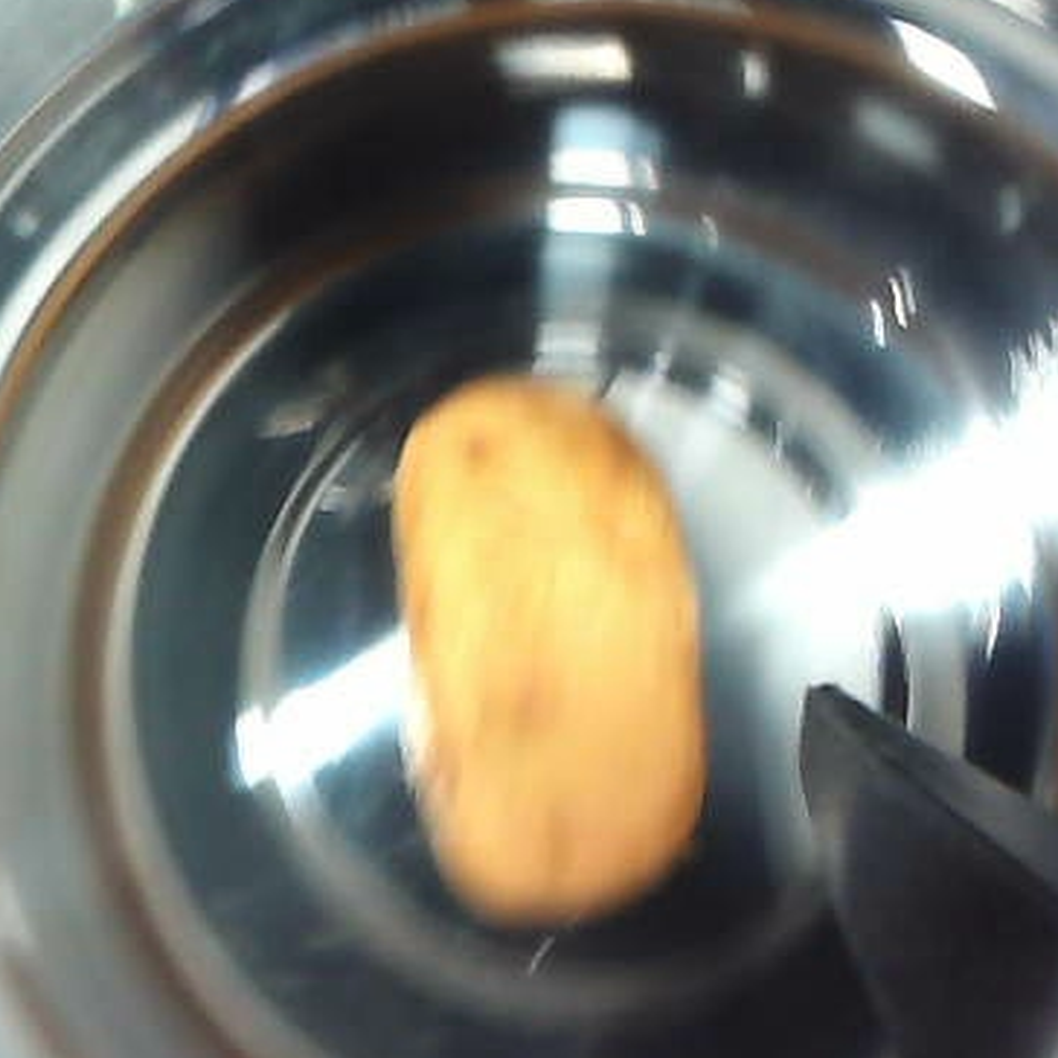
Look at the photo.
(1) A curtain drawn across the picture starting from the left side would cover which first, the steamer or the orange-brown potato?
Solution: the steamer
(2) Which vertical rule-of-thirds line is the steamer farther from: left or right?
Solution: right
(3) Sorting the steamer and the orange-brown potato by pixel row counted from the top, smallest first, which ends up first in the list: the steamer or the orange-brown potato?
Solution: the steamer
